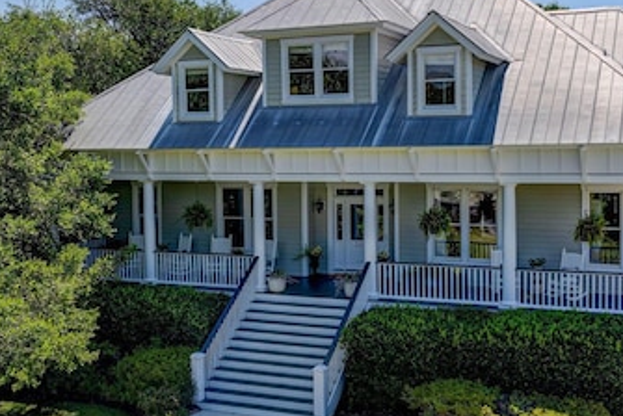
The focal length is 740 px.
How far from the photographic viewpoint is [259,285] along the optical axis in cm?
1823

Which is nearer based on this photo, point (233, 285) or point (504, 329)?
point (504, 329)

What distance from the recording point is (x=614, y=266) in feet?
54.8

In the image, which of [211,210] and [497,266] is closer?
[497,266]

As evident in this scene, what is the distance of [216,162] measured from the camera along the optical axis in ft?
60.4

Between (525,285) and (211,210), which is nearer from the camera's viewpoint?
(525,285)

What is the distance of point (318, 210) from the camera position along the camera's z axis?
20248 millimetres

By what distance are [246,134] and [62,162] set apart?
4314mm

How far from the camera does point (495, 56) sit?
16.5m

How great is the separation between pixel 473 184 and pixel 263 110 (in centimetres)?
565

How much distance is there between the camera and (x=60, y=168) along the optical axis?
17.0 metres

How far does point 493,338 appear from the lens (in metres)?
14.1

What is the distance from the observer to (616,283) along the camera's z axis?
15079 millimetres

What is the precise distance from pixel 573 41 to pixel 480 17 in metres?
2.78

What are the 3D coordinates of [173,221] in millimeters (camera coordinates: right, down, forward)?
(-4027, 388, 22049)

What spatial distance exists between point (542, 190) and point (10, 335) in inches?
459

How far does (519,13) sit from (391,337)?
9.12 meters

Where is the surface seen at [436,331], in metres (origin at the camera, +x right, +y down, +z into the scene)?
(2.48, 2.44, 14.65)

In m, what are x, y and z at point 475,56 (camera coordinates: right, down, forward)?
(3.71, -3.43, 16.34)

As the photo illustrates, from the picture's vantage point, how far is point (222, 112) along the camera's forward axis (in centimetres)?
1927

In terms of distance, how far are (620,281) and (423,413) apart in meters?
5.04

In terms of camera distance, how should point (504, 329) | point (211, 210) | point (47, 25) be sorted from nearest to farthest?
point (504, 329) < point (47, 25) < point (211, 210)

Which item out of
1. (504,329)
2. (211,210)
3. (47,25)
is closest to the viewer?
(504,329)
